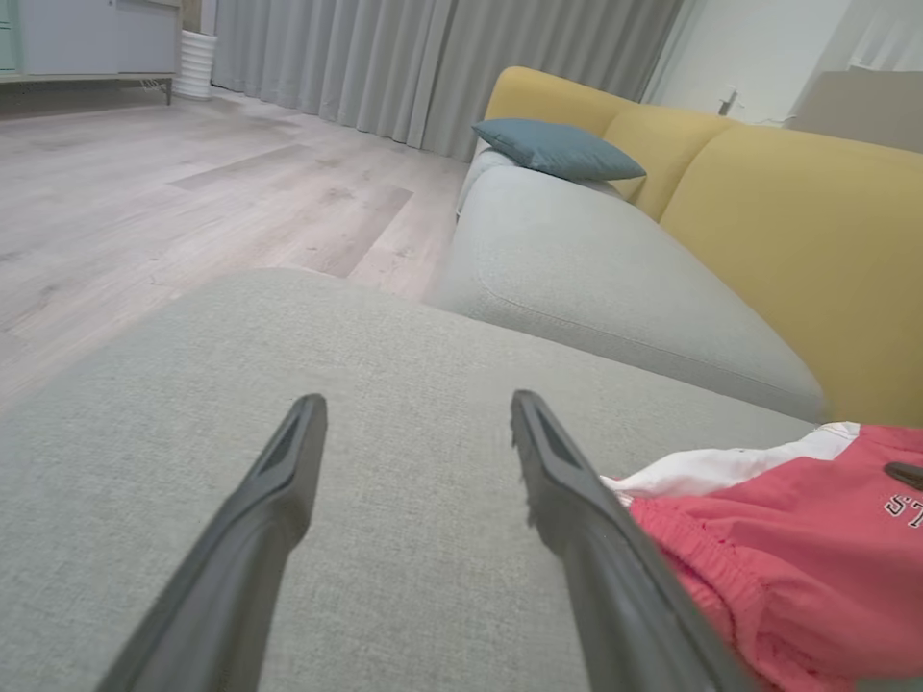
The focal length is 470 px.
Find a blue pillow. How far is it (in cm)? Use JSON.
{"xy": [558, 150], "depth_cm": 157.2}
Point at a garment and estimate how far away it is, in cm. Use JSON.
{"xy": [849, 580], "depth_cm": 20.5}
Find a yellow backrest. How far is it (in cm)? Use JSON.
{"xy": [861, 236], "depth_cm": 73.1}
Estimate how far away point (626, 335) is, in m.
0.62
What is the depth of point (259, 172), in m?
1.96
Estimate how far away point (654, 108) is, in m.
2.07
